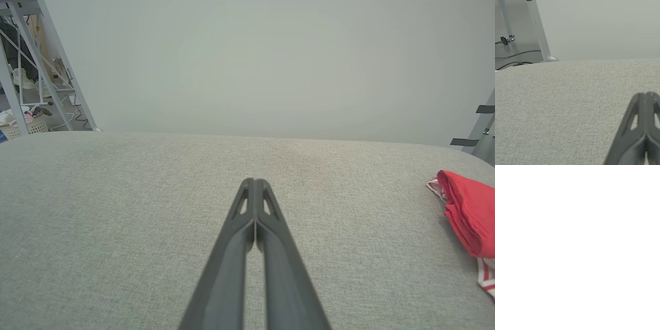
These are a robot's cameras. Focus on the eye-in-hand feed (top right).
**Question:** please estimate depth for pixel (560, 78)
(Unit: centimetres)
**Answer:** about 43.6 cm

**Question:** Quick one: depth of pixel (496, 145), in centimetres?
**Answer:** about 32.5 cm

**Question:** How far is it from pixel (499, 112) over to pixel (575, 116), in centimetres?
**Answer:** about 12.5 cm

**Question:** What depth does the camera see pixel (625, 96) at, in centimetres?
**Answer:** about 34.4 cm

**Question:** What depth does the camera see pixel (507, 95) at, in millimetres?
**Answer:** about 428 mm

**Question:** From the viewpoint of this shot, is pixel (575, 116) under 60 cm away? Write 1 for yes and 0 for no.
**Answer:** 1

